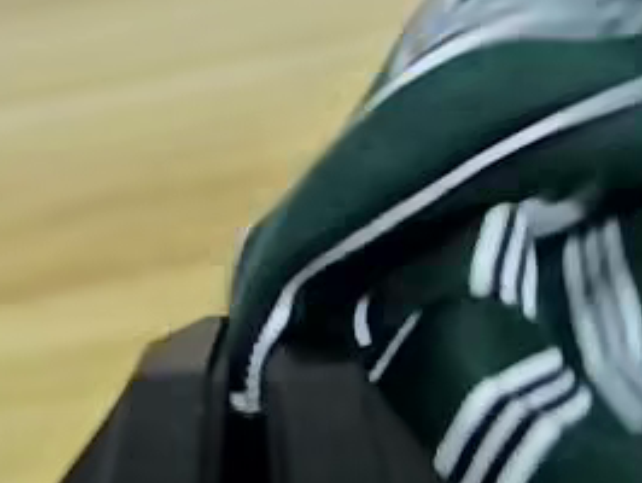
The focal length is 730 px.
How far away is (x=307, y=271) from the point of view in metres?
0.093

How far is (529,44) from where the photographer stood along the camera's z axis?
0.389ft

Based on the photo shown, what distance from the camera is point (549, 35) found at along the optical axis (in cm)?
12.2

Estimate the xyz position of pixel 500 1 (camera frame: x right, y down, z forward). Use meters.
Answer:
(0.034, -0.046, 0.156)

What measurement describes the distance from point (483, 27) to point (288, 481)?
9.5cm

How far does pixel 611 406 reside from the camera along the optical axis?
127 mm

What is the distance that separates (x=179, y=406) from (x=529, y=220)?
2.84 inches

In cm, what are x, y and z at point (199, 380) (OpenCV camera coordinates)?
(-1.3, 1.4, 7.4)

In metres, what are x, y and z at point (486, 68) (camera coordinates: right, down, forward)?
(0.023, -0.024, 0.113)

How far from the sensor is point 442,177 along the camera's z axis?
0.347ft

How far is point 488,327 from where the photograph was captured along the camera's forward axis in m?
0.108

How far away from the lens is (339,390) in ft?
0.243

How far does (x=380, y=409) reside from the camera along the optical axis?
7.3 cm

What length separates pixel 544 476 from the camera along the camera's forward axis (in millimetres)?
99
